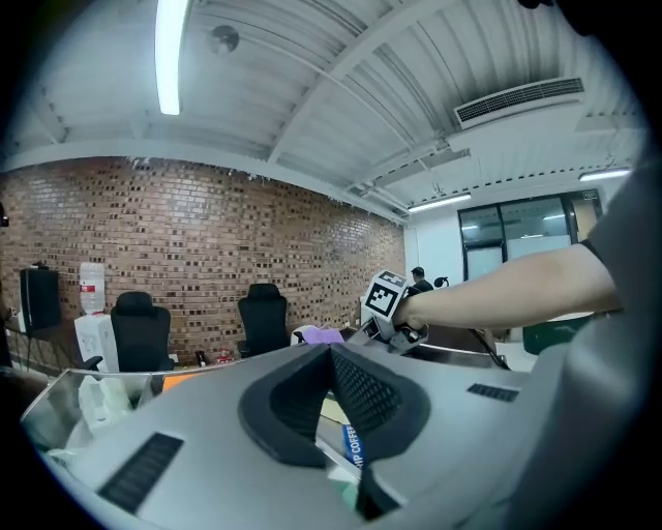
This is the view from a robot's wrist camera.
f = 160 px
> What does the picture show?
A wide-angle view from a gripper in an office-like room with a brick wall, black chairs, and a person's arm reaching in from the right with a device bearing a black-and-white square marker.
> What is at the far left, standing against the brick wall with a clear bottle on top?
It is a white water dispenser.
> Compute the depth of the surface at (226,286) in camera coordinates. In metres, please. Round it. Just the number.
1.6
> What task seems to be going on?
Handling items with hand-held grippers
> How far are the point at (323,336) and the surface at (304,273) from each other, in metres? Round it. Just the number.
2.0
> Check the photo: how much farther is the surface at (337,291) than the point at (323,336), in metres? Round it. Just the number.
2.4
